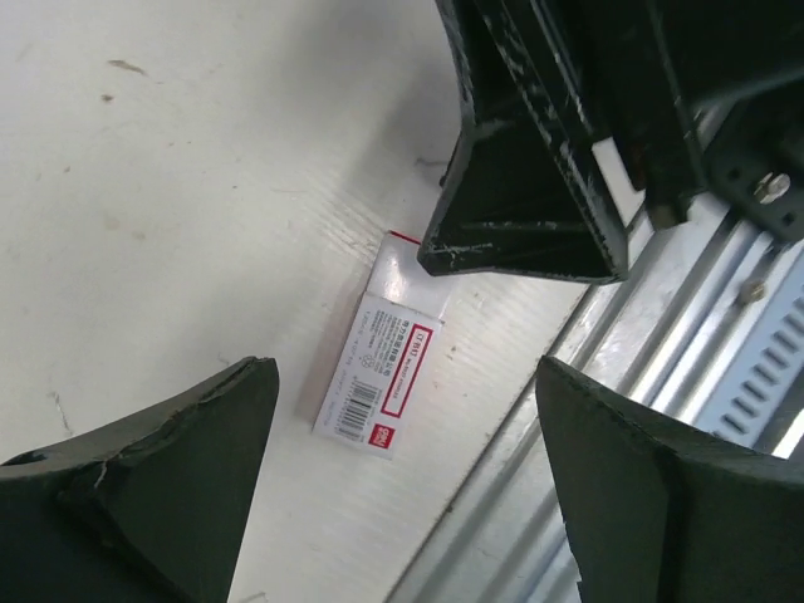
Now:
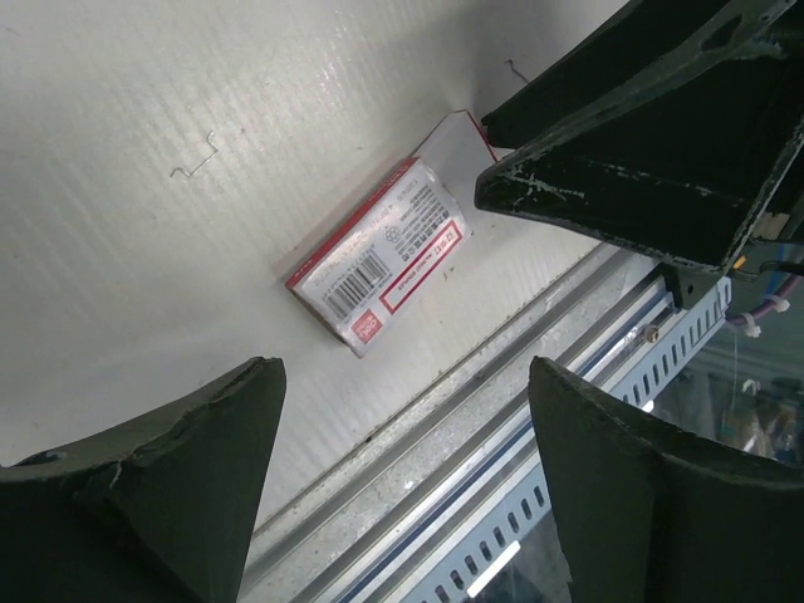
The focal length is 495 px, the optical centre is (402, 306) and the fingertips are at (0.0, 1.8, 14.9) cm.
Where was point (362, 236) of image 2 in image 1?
[344, 374]
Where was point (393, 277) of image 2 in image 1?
[384, 391]
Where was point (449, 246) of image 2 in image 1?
[424, 344]
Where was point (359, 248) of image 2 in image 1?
[346, 383]
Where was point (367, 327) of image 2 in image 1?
[382, 436]
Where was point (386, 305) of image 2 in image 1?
[390, 414]
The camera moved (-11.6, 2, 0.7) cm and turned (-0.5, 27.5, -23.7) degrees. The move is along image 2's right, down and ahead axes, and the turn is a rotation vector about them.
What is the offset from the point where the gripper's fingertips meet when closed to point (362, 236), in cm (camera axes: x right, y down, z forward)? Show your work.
In image 1: (344, 374)
Lens distortion: small
Corrected for the turn = (344, 374) rotated by (0.5, -27.5, 23.7) degrees = (45, 292)
Disparity in x = 45 - 362 = -317 px
Pixels from centre = 45 - 402 = -357 px
Depth = (focal length * move right - pixels from centre * move ahead) / disparity = (495 * (-11.6) - (-357) * 0.7) / (-317) = (-5742 - (-249.9)) / (-317) = -5492.1 / (-317) = 17.3 cm
Right of the camera = (x - centre x) * depth / focal length = (362 - 402) * 17.3 / 495 = -1.4 cm
Down from the camera = (y - centre y) * depth / focal length = (236 - 306) * 17.3 / 495 = -2.4 cm
From the fingertips = (right, down, depth) - fingertips = (-1.4, -2.4, 17.3) - (0.0, 1.8, 14.9) = (-1.4, -4.2, 2.4) cm
Between the fingers? no
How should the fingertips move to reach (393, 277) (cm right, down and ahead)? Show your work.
In image 1: (384, 391)
Lens distortion: small
Corrected for the turn = (384, 391) rotated by (0.5, -27.5, 23.7) degrees = (89, 329)
Disparity in x = 89 - 393 = -304 px
Pixels from centre = 89 - 402 = -313 px
Depth = (focal length * move right - pixels from centre * move ahead) / disparity = (495 * (-11.6) - (-313) * 0.7) / (-304) = (-5742 - (-219.1)) / (-304) = -5522.9 / (-304) = 18.2 cm
Right of the camera = (x - centre x) * depth / focal length = (393 - 402) * 18.2 / 495 = -0.3 cm
Down from the camera = (y - centre y) * depth / focal length = (277 - 306) * 18.2 / 495 = -1.1 cm
From the fingertips = (right, down, depth) - fingertips = (-0.3, -1.1, 18.2) - (0.0, 1.8, 14.9) = (-0.3, -2.9, 3.3) cm
Between the fingers? no
